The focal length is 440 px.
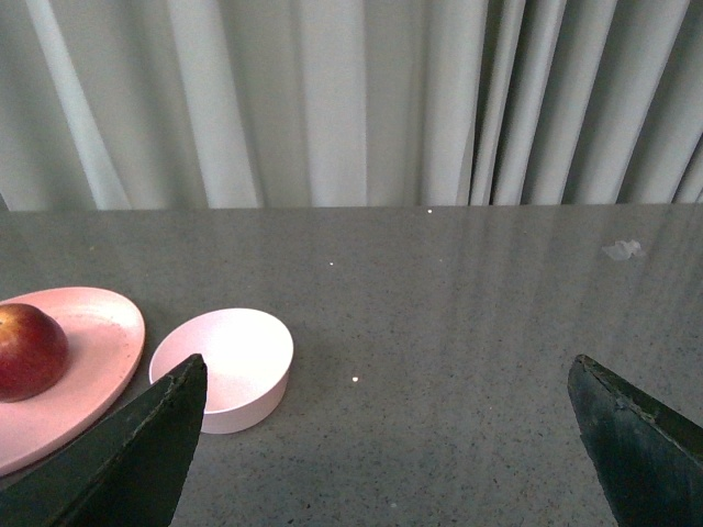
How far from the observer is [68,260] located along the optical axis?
59.0 cm

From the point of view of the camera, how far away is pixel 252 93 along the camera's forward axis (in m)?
0.643

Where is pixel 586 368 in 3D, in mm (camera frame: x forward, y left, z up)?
(95, -51, -22)

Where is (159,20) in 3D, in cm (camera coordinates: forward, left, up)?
(58.7, 26.1, 33.7)

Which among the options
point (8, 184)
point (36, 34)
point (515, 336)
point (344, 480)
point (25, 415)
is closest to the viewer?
point (344, 480)

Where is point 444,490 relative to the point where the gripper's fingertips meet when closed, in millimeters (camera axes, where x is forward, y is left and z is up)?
(219, -60, -140)

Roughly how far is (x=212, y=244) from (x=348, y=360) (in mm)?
303

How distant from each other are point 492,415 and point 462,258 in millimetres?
257

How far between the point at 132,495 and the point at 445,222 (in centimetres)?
64.3

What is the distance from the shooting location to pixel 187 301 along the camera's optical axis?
0.513 m

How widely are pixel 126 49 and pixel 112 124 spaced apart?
10.7 centimetres

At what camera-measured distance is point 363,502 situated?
312 millimetres

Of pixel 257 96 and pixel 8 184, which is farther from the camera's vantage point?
pixel 8 184

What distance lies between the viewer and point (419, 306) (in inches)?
19.66

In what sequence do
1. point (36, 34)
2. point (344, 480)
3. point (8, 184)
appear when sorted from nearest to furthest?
point (344, 480) < point (36, 34) < point (8, 184)

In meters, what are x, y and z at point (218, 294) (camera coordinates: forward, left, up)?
(0.522, 0.160, -0.031)

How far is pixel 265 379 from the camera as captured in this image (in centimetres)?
40.5

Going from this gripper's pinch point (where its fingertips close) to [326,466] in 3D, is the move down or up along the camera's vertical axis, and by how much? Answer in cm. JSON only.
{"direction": "down", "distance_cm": 13.0}

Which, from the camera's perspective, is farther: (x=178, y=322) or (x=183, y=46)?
(x=183, y=46)

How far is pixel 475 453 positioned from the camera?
34.3cm

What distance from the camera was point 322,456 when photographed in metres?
0.343

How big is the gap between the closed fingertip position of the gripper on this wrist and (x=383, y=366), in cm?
33.1

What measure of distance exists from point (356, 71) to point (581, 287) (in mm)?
409

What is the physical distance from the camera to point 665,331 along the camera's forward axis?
0.462 metres

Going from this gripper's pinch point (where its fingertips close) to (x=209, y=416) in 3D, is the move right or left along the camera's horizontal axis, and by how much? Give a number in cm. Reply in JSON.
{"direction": "left", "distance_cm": 11.7}

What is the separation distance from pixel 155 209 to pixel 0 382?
426 mm

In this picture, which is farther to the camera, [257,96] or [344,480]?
[257,96]
